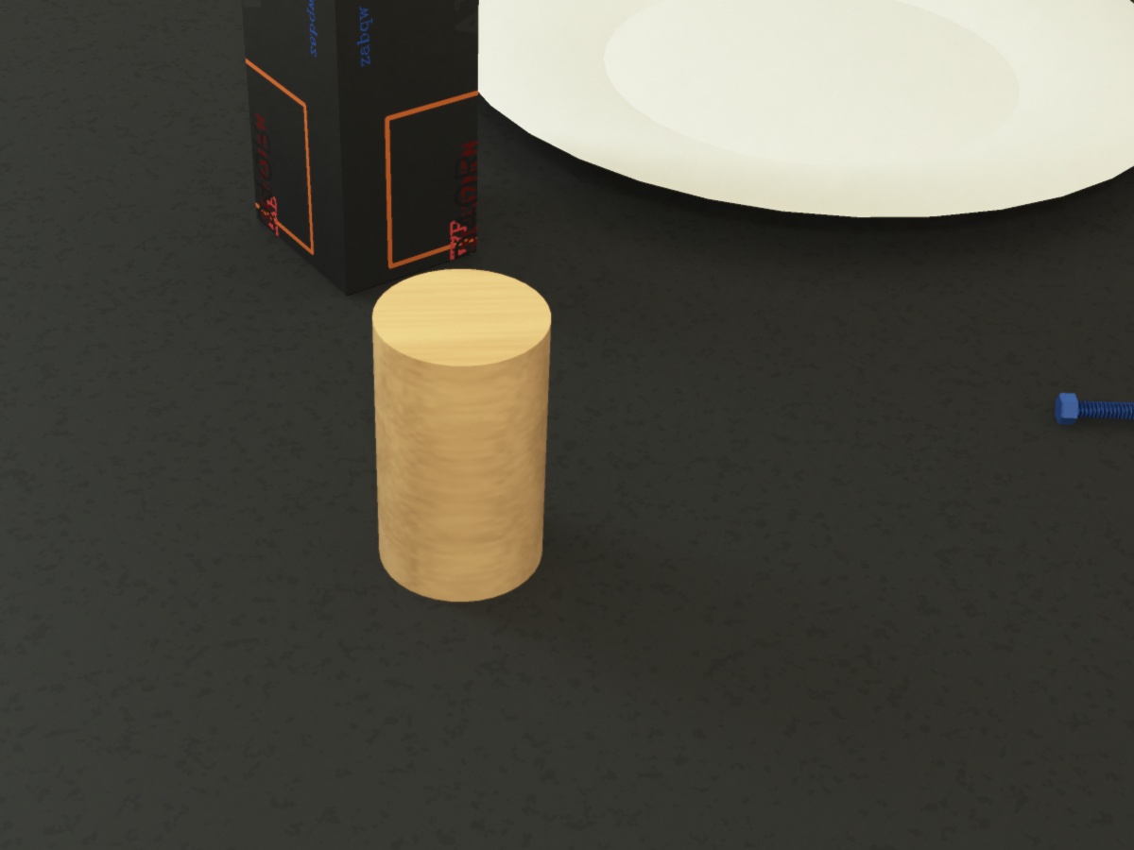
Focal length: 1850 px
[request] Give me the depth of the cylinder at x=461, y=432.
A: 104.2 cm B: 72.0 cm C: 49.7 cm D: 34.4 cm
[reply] D
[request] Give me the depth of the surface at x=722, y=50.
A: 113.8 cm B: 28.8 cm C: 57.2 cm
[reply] C
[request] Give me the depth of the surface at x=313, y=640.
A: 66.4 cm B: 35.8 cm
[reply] B
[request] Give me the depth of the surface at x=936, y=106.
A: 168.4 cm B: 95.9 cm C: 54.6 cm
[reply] C
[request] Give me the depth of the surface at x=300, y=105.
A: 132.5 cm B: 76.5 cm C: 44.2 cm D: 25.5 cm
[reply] C
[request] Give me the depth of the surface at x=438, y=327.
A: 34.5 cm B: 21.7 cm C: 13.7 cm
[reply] A
